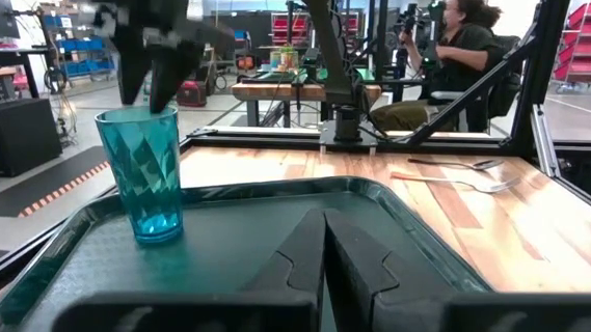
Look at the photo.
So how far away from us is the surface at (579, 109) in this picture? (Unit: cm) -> The surface at (579, 109) sits about 384.9 centimetres away.
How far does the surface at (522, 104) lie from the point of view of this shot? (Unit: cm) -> The camera is 66.7 centimetres from the surface at (522, 104).
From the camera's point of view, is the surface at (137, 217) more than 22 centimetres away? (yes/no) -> Yes.
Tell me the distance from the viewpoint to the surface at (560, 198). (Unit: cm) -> Approximately 51.1 centimetres.
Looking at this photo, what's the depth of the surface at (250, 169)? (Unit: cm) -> Estimated at 64.0 centimetres.
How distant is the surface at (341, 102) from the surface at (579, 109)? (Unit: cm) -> Just about 450.2 centimetres.
